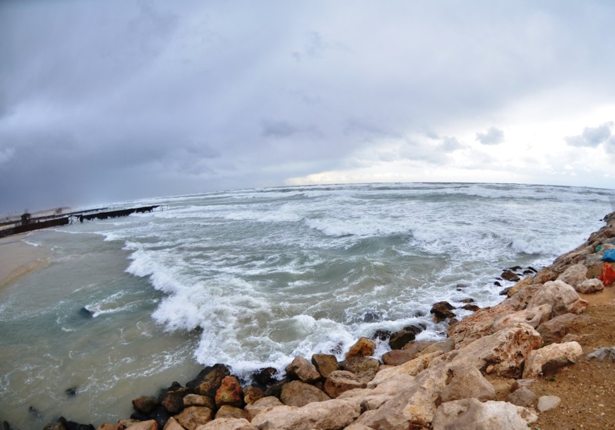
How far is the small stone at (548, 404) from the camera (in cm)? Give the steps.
Edge pixels: (536, 406), (560, 398)
Actual size ≈ 22.6 cm
Size in the image = √((560 − 536)² + (406 − 398)²) = 25 px
Focal length ≈ 310 px
Distance = focal length × actual size ÷ size in the image = 310 × 22.6 ÷ 25 = 280.2 cm
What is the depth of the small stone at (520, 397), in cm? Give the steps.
Edge pixels: (507, 397), (536, 397)
Actual size ≈ 27.3 cm
Size in the image = 536 − 507 = 29 px
Distance = focal length × actual size ÷ size in the image = 310 × 27.3 ÷ 29 = 291.8 cm
